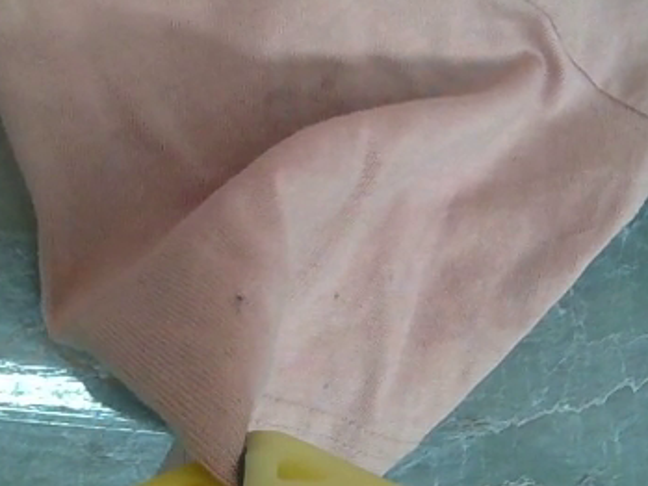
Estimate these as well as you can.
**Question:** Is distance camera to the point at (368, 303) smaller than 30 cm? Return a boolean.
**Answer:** True

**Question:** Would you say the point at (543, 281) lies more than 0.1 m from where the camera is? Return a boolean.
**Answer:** True

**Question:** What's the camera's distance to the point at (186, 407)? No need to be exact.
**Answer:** 9 cm.

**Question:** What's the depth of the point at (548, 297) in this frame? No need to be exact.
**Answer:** 23 cm.

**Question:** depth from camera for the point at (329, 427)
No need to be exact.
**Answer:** 20 cm.

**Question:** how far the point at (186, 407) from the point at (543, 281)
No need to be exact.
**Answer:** 15 cm.

